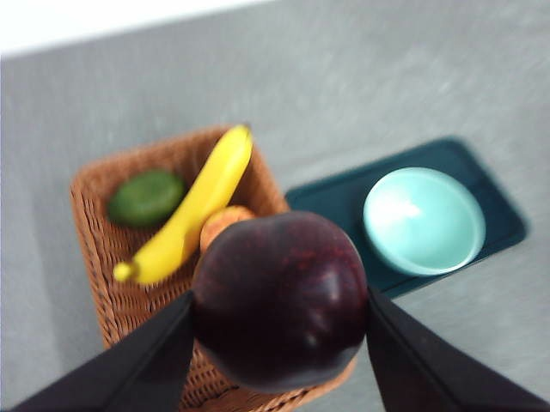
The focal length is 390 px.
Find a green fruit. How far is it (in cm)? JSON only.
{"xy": [147, 197], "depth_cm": 39.3}
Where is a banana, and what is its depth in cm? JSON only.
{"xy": [193, 210], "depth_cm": 39.2}
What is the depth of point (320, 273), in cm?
10.3
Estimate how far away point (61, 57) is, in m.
0.56
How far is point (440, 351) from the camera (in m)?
0.08
